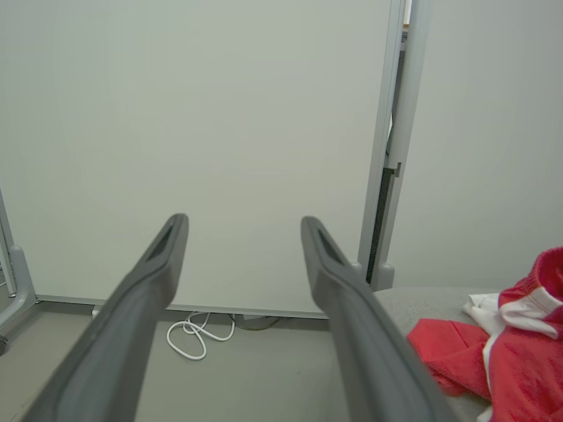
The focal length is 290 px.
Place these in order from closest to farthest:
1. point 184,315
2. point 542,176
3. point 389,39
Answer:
point 389,39 → point 542,176 → point 184,315

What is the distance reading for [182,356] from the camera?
72.7 cm

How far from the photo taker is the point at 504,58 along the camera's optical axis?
0.609m

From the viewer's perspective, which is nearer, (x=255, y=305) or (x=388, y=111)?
(x=388, y=111)

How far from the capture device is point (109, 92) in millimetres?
606

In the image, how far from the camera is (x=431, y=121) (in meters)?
0.651

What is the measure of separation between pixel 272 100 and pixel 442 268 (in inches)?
23.58

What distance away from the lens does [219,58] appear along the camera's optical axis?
594 mm

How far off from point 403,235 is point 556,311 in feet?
1.588

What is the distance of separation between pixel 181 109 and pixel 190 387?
2.124 feet

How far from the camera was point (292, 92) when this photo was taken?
2.045 feet

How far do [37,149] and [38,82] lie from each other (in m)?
0.163

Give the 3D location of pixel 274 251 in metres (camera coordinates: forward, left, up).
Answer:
(0.750, 0.021, -0.107)

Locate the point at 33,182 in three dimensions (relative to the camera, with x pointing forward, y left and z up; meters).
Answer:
(0.668, 0.649, 0.075)

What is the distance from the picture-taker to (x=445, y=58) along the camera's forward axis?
0.609 meters

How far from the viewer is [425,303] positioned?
0.433 m

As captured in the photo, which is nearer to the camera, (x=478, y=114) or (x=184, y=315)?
(x=478, y=114)

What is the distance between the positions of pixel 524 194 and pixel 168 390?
0.944 m

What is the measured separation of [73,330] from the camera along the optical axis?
764 mm

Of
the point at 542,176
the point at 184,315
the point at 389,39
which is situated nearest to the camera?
the point at 389,39

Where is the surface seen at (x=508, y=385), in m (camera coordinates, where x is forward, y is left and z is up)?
(0.248, -0.187, -0.145)

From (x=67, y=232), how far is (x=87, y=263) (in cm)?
10.3
